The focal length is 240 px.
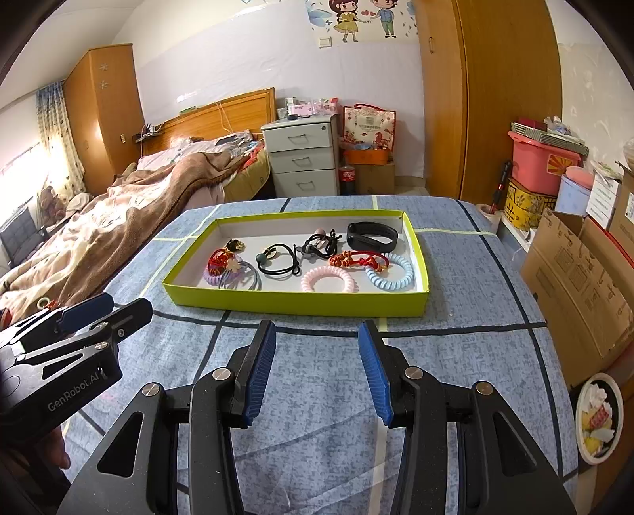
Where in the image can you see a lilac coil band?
(211, 278)

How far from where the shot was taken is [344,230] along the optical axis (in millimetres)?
327

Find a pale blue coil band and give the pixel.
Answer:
(389, 273)

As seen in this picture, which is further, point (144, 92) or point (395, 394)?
point (144, 92)

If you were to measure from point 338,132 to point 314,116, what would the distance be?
21.4 cm

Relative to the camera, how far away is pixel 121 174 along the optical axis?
5.229 ft

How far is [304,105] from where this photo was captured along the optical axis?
4.481 feet

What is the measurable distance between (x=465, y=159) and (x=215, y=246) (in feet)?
3.28

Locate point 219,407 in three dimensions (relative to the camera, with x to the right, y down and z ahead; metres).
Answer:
(-0.029, 0.043, 0.061)

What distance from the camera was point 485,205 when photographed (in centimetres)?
88.5

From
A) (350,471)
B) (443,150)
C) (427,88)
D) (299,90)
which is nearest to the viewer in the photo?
(350,471)

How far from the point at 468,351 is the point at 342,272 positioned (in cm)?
14.8

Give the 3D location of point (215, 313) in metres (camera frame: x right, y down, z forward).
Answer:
(-0.106, 0.051, 0.241)

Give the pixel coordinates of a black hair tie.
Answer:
(279,260)

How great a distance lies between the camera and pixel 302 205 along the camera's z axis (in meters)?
0.41

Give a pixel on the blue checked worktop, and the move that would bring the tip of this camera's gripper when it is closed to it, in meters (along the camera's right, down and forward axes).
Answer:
(475, 301), offset (0.161, -0.001, 0.077)

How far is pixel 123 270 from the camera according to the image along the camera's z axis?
12.94 inches

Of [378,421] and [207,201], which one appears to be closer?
[378,421]

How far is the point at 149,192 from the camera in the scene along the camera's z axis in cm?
102.1

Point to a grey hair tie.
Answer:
(241, 279)

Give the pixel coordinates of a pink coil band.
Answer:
[327,279]

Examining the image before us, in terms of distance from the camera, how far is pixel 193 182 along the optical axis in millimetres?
791

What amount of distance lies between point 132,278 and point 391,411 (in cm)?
39.9
